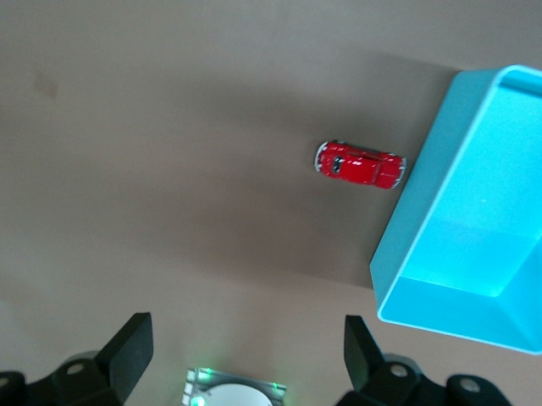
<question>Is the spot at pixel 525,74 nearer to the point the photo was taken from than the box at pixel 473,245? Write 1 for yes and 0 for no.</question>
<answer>1</answer>
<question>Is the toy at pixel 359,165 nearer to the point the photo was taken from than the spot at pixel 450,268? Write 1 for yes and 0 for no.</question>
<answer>1</answer>
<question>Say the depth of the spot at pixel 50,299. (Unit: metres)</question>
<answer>approx. 0.574 metres</answer>
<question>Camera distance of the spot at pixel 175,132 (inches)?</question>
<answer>approx. 17.0 inches</answer>
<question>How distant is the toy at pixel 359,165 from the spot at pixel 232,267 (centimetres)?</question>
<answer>approx. 25.6 centimetres</answer>
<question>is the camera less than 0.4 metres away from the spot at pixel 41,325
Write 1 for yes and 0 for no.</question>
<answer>0</answer>
